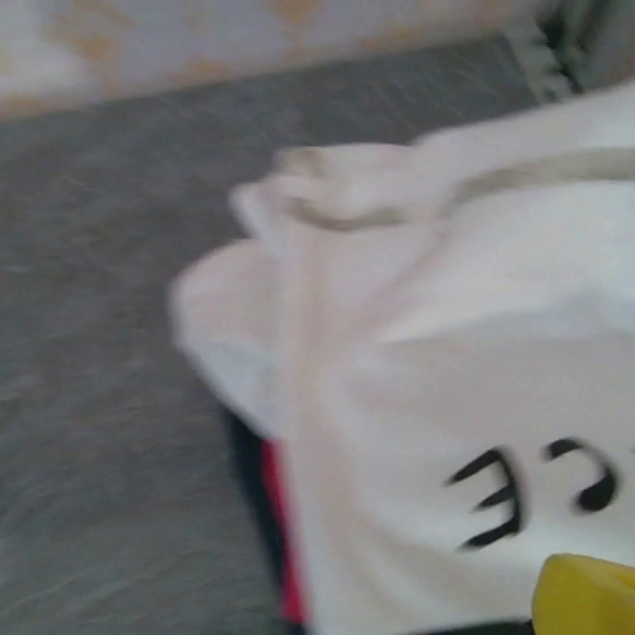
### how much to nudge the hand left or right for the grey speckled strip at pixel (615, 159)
13.2 centimeters right

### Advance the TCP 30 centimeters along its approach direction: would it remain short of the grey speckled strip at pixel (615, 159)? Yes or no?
no

